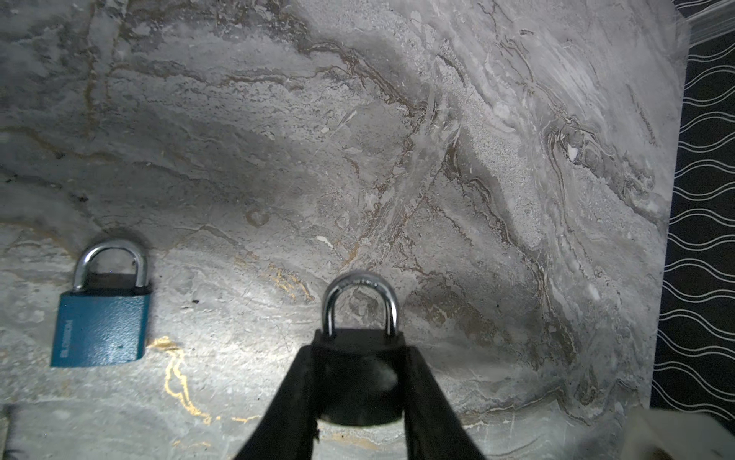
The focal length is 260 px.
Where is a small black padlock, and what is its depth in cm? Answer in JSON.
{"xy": [358, 357], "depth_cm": 8.2}
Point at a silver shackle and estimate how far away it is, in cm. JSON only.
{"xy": [356, 278], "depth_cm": 8.8}
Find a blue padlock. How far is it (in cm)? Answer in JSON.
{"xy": [103, 315], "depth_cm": 13.7}
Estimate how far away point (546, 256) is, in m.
0.30
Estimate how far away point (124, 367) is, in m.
0.15
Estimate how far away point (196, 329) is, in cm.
16.4
